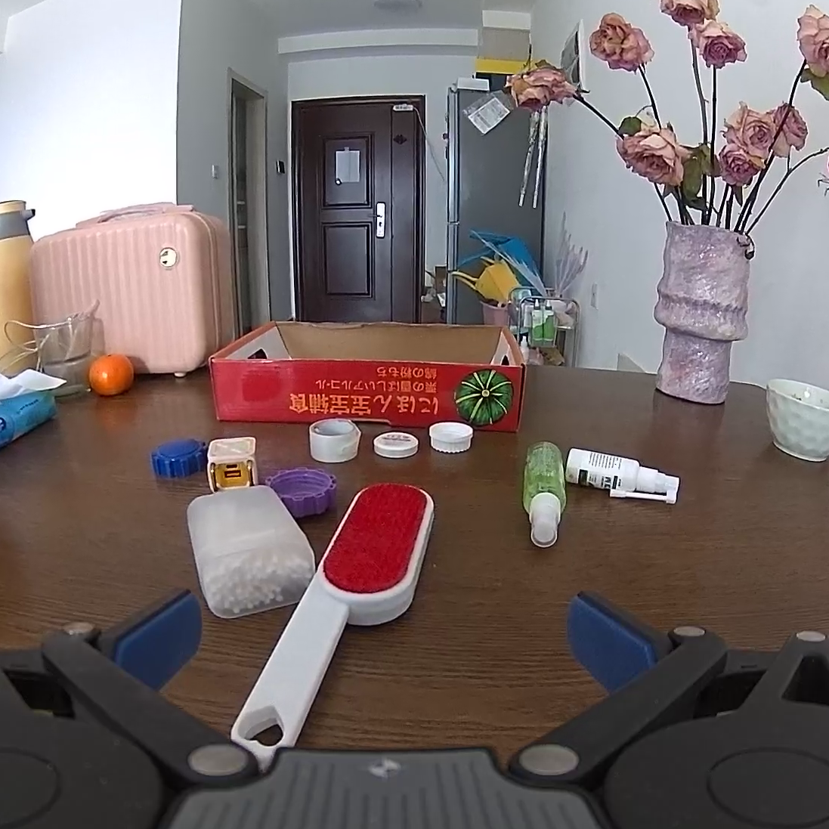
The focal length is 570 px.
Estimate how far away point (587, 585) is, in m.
0.329
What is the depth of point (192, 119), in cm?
264.2
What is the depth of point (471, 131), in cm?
277.8
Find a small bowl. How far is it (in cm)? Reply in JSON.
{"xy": [806, 419], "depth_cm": 48.2}
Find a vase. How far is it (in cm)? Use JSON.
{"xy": [706, 279], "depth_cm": 61.1}
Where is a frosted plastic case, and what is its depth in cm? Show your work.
Location: (256, 563)
Opposite edges: (196, 561), (305, 536)
Size in pixels = √((305 - 196)² + (561 - 536)²) = 112 px
Physical size ≈ 6.5 cm
Depth = focal length · physical size / size in pixels = 570 · 6.5 / 112 = 33.1 cm
